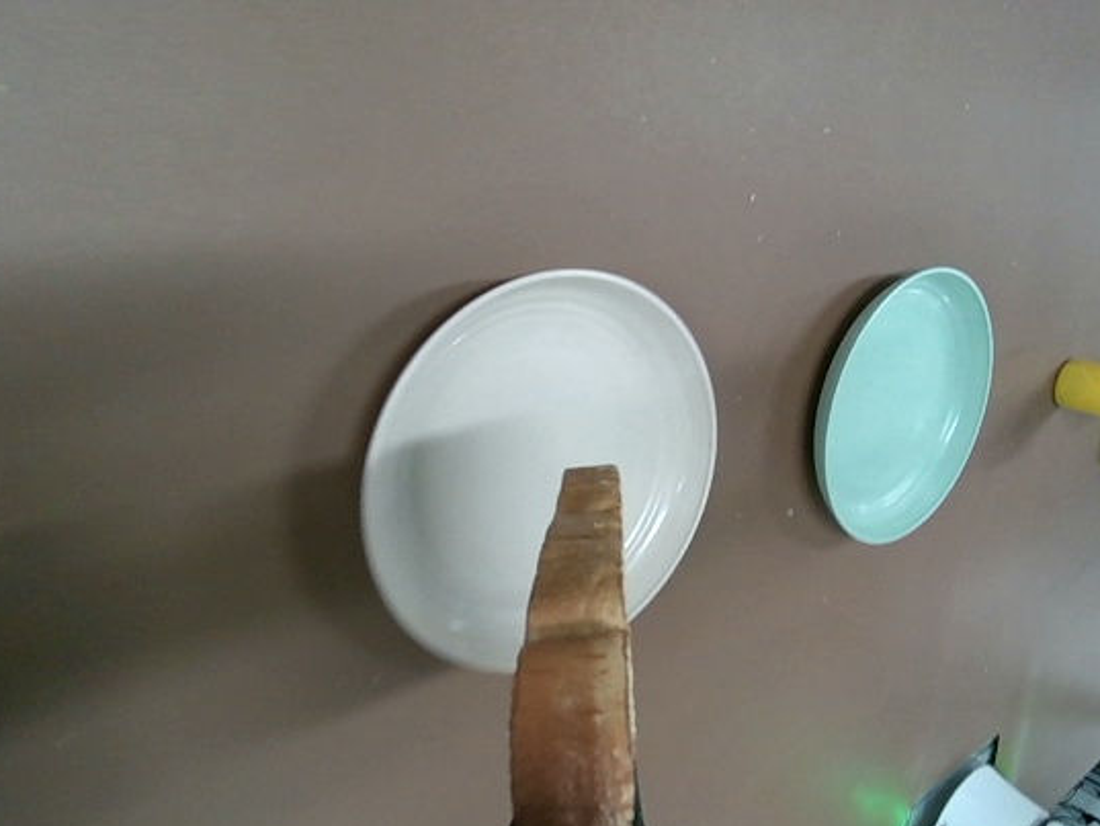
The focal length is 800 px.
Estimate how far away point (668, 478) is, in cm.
44.7
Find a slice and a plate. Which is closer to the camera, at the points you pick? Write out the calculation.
Slice: pixel (574, 677), depth ≈ 12.6 cm
Plate: pixel (523, 413), depth ≈ 37.5 cm
Compare the depths: 12.6 < 37.5
Answer: slice
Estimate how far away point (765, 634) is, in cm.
58.3
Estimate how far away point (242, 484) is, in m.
0.318
